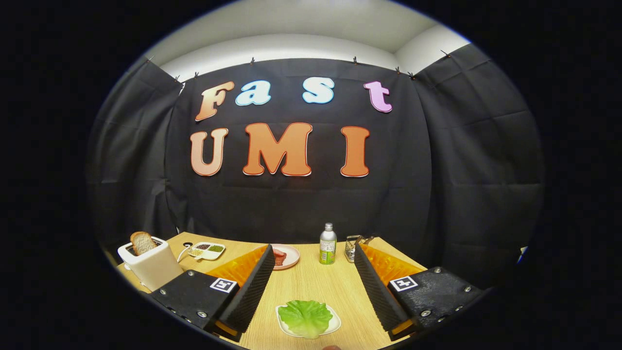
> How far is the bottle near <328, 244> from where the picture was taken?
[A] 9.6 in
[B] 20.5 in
[B] 20.5 in
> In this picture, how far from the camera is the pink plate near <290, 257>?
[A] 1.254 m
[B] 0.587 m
[B] 0.587 m
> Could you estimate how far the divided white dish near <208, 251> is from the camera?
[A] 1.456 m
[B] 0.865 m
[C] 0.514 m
[C] 0.514 m
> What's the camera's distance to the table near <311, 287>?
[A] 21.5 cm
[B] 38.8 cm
[B] 38.8 cm
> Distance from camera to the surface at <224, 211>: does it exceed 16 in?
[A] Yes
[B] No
[A] Yes
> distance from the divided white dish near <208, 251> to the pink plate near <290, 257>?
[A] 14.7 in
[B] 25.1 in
[A] 14.7 in
